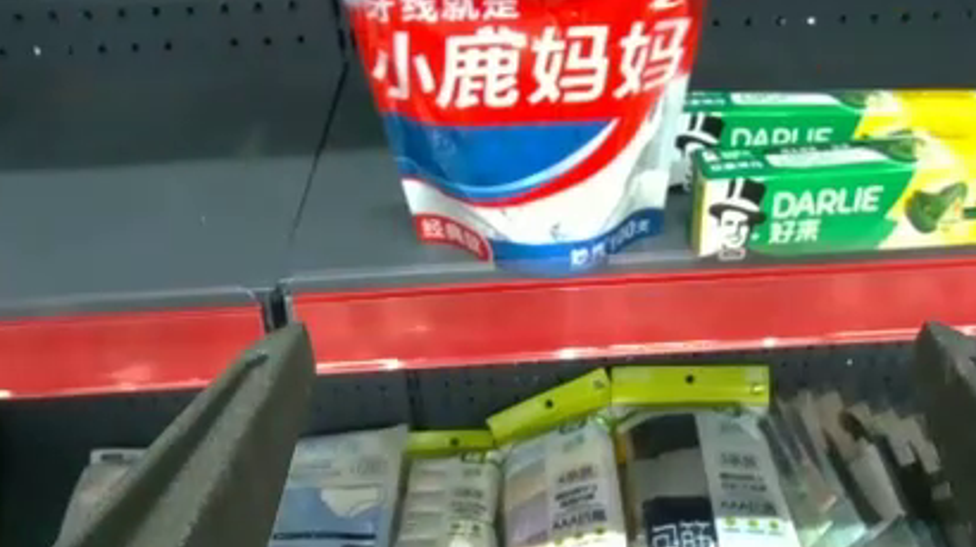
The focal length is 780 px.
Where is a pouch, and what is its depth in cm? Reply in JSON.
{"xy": [520, 93], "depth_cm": 31.9}
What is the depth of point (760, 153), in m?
0.371
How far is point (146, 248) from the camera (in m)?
0.410
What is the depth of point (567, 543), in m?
0.694
